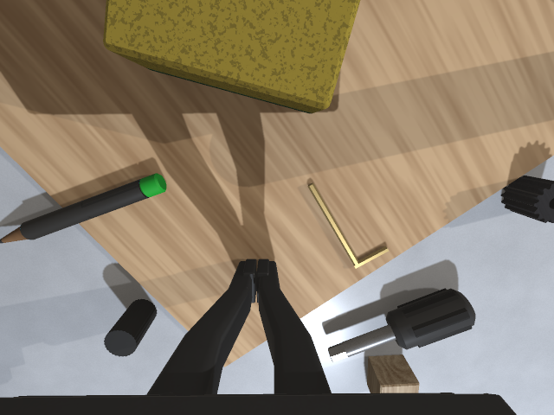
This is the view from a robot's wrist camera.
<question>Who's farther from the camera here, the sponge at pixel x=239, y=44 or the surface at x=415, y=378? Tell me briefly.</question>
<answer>The surface at x=415, y=378, I'd say.</answer>
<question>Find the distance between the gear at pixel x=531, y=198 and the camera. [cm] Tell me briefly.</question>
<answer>Depth: 14.6 centimetres.</answer>
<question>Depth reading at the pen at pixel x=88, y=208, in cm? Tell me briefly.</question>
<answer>14.6 centimetres.</answer>
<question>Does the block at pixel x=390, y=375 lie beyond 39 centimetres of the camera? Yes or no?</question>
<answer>no</answer>
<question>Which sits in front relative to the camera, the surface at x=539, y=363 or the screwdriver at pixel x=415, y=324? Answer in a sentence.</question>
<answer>The screwdriver at pixel x=415, y=324 is closer to the camera.</answer>
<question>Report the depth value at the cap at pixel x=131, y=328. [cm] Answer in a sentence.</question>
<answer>It's about 15.3 centimetres away.</answer>
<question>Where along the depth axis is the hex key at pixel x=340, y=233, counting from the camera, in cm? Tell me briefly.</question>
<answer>Roughly 16.1 centimetres.</answer>
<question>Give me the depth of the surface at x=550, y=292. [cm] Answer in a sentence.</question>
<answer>It's roughly 18.1 centimetres from the lens.</answer>
